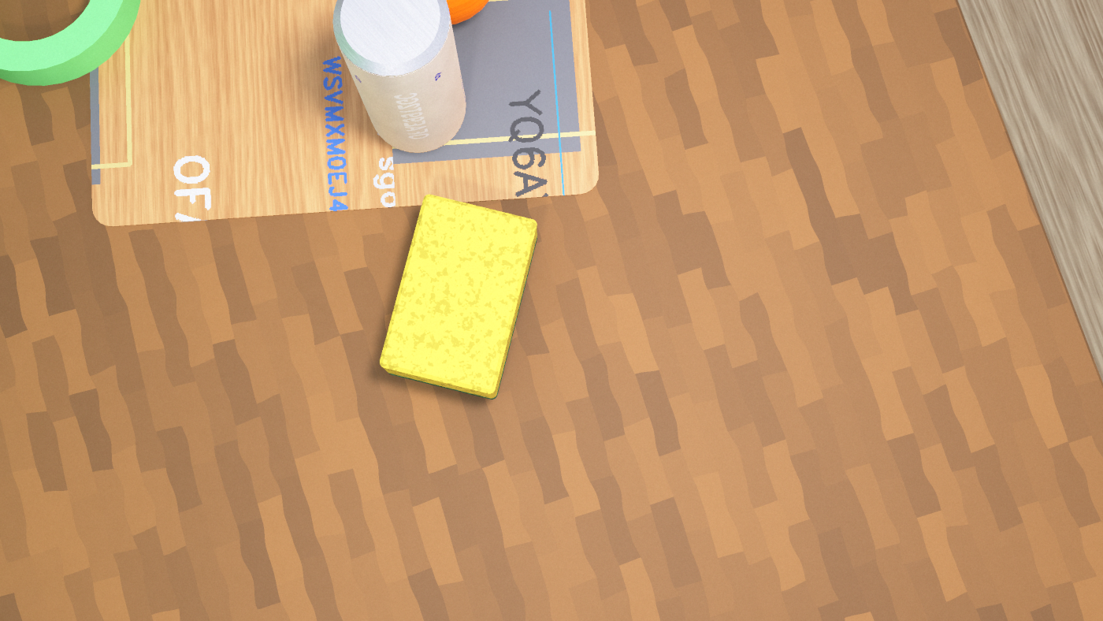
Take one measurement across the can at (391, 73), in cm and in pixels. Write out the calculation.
Actual size ≈ 5.1 cm
Opposite edges: (353, 81), (458, 61)
Size in the image = √((458 − 353)² + (81 − 61)²) = 107 px
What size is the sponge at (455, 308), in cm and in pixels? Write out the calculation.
Actual size ≈ 9.5 cm
Opposite edges: (436, 385), (482, 207)
Size in the image = √((482 − 436)² + (385 − 207)²) = 184 px
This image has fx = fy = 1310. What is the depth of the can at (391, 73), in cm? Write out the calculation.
Distance from the camera = focal length × actual size / size in the image = 1310 × 5.1 / 107 = 62.4 cm
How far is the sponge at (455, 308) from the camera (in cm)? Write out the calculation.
Distance from the camera = focal length × actual size / size in the image = 1310 × 9.5 / 184 = 67.6 cm
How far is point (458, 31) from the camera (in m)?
0.732
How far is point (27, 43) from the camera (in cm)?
70.5
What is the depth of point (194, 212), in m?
0.715
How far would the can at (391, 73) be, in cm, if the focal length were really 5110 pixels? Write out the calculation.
Distance from the camera = focal length × actual size / size in the image = 5110 × 5.1 / 107 = 243.6 cm
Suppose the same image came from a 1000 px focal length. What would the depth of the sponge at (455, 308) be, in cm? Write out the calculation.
Distance from the camera = focal length × actual size / size in the image = 1000 × 9.5 / 184 = 51.6 cm
